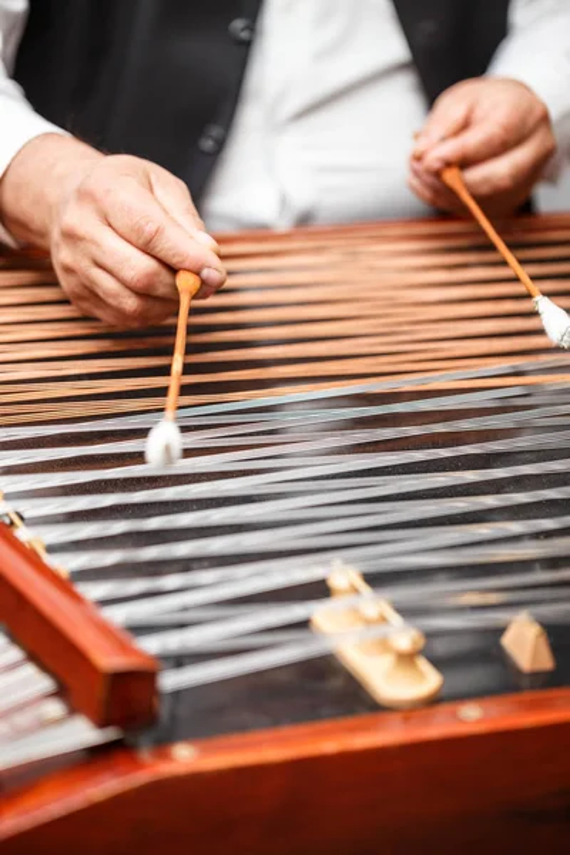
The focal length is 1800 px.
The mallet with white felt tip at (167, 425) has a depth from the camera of 1085 millimeters.
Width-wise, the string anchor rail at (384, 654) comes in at 41 millimeters.
